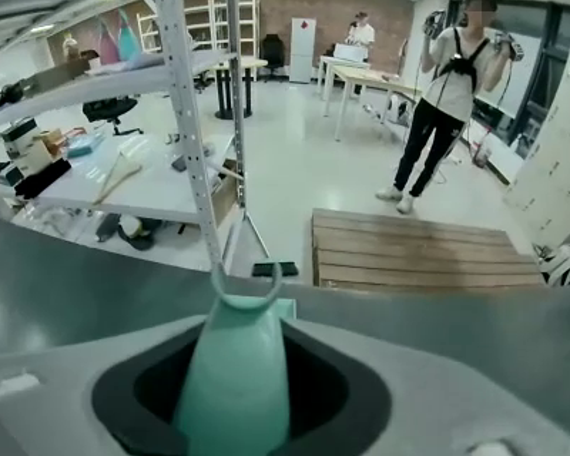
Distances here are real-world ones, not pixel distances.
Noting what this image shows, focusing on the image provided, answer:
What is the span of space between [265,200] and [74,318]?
141.7cm

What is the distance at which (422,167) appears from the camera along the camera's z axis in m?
2.358

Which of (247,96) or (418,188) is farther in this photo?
(247,96)

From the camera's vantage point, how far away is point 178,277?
32.20 inches

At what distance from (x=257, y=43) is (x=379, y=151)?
13.482 ft

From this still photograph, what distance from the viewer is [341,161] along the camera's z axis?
219.9 cm

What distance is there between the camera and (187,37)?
0.963 ft

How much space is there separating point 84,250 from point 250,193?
1.233 m

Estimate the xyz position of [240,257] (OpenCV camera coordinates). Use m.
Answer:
(-0.267, 0.179, 1.278)

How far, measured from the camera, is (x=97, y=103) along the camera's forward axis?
5.529 feet

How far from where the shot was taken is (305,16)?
358.6 cm

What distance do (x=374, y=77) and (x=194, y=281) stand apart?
8.630ft

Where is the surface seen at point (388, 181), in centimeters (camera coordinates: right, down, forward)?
(102.4, -43.8, 204.8)

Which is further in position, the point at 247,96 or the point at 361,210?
the point at 247,96

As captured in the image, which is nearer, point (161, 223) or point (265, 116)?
point (161, 223)

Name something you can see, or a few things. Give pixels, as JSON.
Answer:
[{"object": "green handle", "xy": [231, 406]}]

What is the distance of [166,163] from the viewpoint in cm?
81.8

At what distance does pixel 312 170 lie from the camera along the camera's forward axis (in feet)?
6.674
